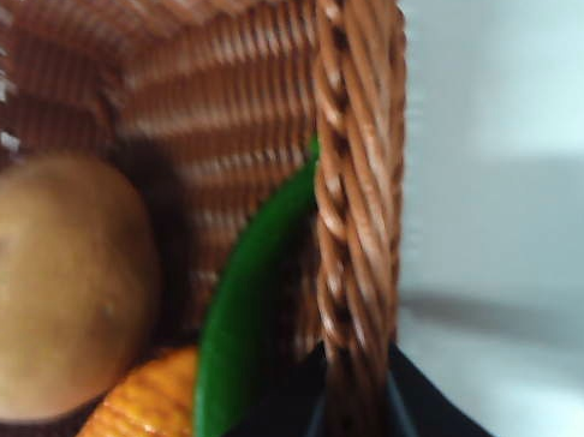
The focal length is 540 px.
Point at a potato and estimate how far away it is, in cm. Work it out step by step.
Pixel: (61, 267)
Opposite edges: (60, 416), (62, 154)
Size in pixels = √((62 − 60)² + (416 − 154)²) = 262 px
Physical size ≈ 8.6 cm
Depth = focal length × physical size ÷ size in pixels = 540 × 8.6 ÷ 262 = 17.7 cm
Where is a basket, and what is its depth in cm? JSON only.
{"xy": [197, 75], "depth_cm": 20.9}
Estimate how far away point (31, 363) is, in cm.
16.2
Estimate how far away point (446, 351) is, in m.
0.182
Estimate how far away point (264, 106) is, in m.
0.195
